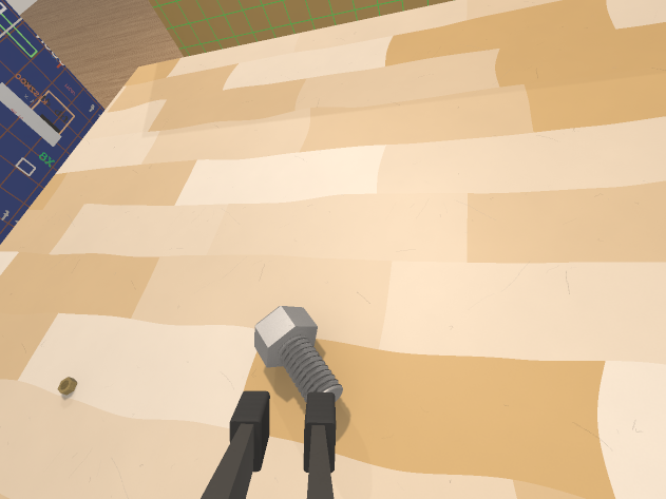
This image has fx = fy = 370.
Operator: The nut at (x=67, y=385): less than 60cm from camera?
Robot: yes
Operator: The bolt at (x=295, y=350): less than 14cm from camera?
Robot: no
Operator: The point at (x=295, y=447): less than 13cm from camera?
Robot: no
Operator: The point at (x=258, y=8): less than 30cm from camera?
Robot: no
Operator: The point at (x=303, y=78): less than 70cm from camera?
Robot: yes
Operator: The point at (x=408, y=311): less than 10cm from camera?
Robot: no
